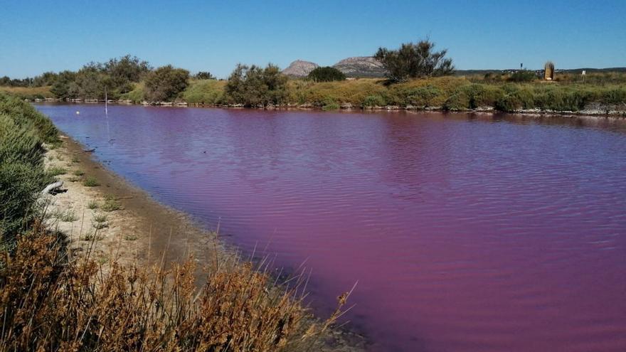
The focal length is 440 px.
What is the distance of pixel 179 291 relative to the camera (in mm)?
2943

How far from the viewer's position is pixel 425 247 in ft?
21.2

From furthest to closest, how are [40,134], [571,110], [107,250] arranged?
[571,110], [40,134], [107,250]

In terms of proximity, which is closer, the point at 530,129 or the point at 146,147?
the point at 146,147

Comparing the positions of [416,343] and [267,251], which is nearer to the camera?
[416,343]

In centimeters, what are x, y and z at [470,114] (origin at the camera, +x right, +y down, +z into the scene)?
(1387, -539, 3878)

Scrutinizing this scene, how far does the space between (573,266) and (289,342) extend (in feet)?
15.3

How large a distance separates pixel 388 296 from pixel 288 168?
8.41 meters

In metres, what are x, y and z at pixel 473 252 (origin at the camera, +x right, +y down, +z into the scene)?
(2.29, 1.09, 6.30)

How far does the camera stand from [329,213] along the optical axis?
8211 millimetres

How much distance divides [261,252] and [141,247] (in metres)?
1.65

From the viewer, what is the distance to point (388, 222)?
7.73 m

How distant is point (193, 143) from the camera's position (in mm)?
19625

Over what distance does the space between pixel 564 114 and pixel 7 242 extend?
4099 cm

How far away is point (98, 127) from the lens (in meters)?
27.4

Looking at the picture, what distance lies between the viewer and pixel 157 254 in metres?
5.80

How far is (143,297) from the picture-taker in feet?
8.07

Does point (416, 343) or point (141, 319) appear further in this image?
point (416, 343)

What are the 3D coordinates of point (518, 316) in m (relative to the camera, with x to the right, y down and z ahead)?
(2.13, 1.46, 4.56)

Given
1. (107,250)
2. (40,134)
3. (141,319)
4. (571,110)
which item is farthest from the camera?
(571,110)

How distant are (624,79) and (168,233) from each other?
5274 centimetres

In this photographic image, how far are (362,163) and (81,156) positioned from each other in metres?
9.54

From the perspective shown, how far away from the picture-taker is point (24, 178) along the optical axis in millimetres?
4938
